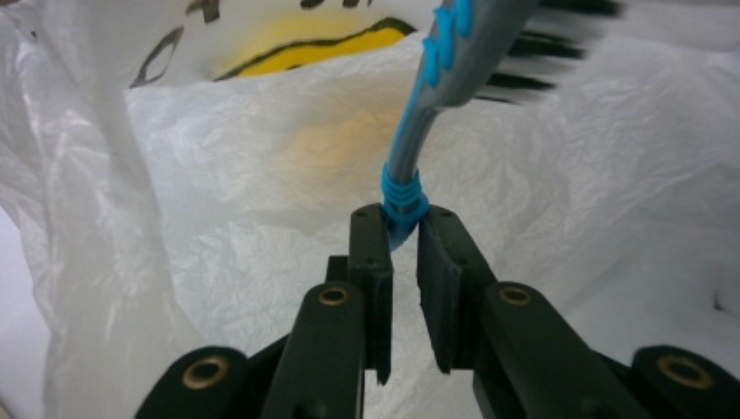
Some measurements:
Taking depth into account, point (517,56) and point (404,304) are 15.5 cm apart.
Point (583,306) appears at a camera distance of 18.4 cm.
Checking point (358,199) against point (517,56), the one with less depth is point (517,56).
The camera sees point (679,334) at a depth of 17.1 cm.
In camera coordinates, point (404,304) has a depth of 20.0 cm.
